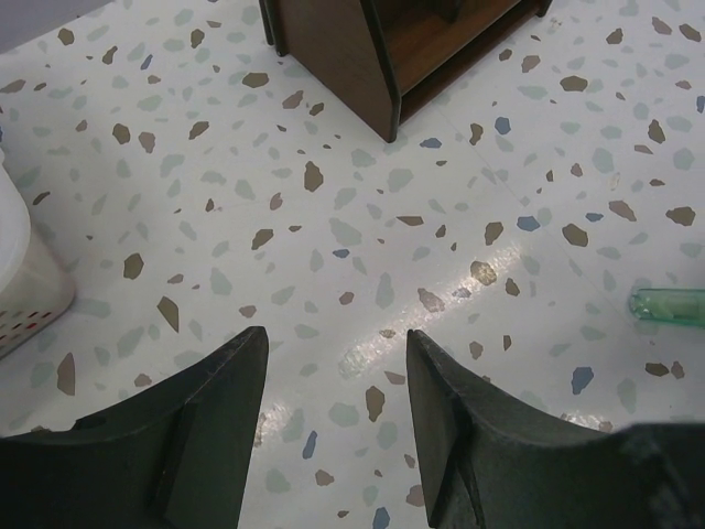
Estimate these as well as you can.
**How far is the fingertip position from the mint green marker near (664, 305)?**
About 23.8 cm from the mint green marker near (664, 305).

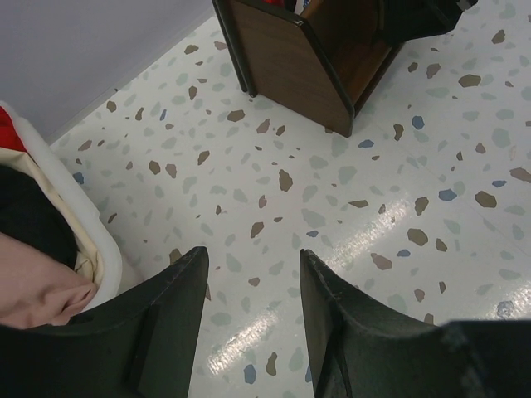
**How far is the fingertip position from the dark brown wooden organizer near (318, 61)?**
About 17.9 cm from the dark brown wooden organizer near (318, 61).

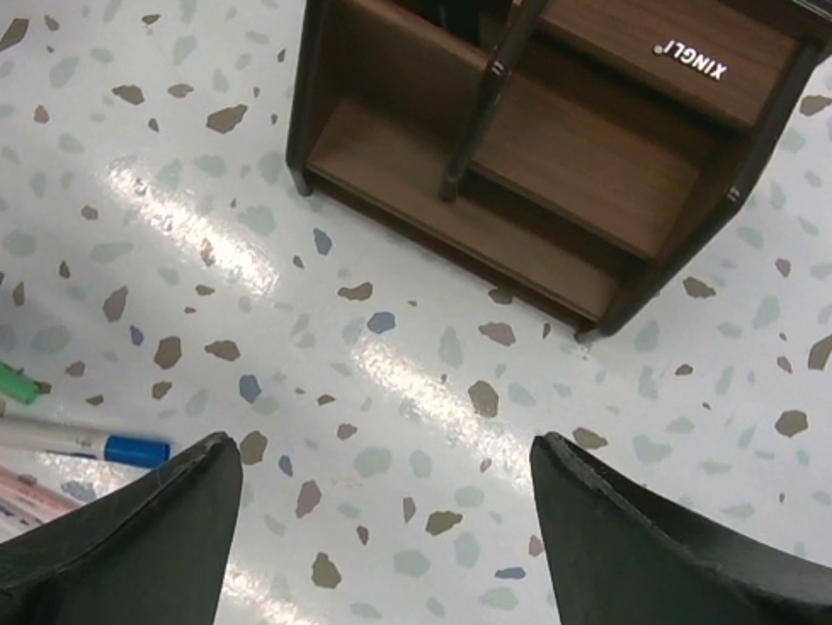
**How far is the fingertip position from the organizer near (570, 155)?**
About 20.1 cm from the organizer near (570, 155).

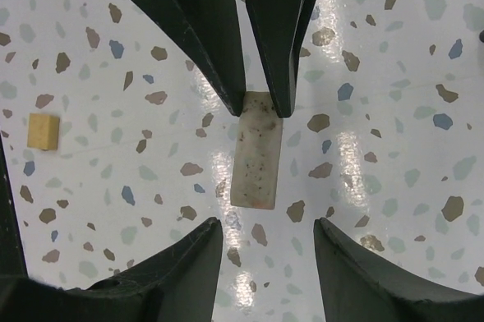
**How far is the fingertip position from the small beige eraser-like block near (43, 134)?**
About 26.3 cm from the small beige eraser-like block near (43, 134).

